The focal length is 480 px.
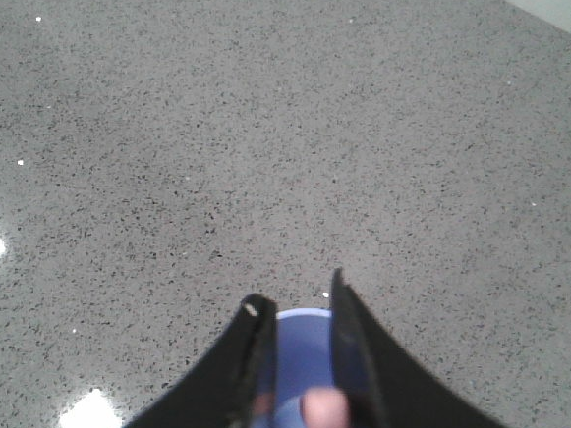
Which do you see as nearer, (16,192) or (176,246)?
(176,246)

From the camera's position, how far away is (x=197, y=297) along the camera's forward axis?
0.331 m

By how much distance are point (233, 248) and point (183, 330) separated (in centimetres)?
6.6

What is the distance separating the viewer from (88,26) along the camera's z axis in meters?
0.488

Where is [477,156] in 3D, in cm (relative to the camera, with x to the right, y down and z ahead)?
(15.5, -4.7, 39.0)

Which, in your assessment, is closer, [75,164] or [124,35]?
[75,164]

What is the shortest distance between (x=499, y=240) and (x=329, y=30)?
10.34 inches

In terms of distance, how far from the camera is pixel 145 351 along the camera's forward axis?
1.026 feet

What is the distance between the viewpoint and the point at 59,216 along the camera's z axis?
368 millimetres

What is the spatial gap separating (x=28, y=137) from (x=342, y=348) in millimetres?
400

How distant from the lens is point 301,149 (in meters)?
0.397

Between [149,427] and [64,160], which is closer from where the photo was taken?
[149,427]

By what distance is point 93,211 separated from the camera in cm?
37.0

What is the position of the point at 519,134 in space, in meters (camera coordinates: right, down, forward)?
(0.195, -0.066, 0.401)

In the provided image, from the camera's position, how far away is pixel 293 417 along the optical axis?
0.284 metres

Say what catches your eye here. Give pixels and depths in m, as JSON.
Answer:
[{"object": "cup", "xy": [305, 349], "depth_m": 0.239}, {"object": "chopstick", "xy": [324, 412], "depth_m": 0.109}]

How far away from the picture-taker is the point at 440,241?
0.350 m

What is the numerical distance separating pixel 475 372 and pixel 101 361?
0.758 ft
